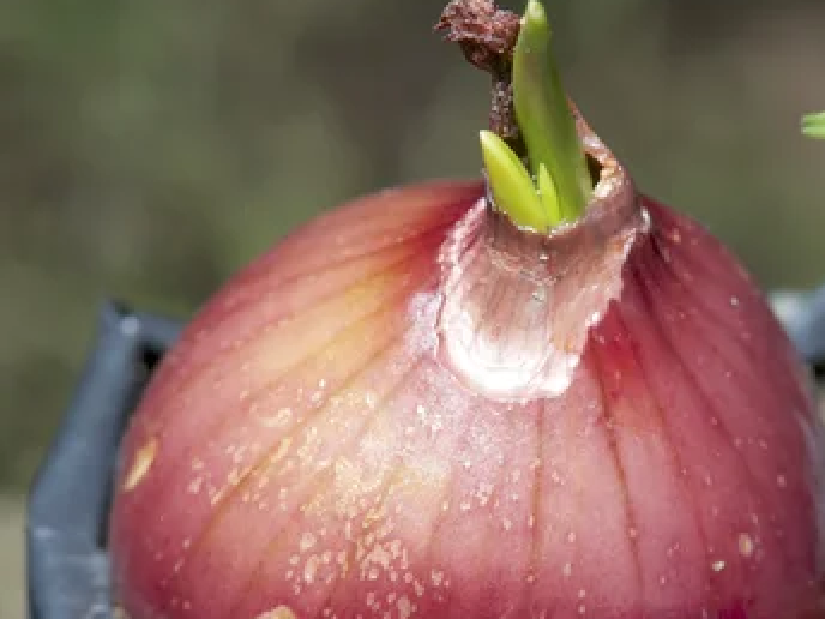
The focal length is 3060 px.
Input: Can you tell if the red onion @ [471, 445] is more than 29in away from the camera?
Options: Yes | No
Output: No
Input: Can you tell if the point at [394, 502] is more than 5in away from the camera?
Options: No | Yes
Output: Yes
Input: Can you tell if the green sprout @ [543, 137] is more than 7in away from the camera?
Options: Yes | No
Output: Yes
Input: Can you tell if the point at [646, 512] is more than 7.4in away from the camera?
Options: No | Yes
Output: Yes
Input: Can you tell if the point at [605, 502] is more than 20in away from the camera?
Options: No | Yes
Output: No
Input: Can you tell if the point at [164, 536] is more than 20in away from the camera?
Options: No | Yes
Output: No
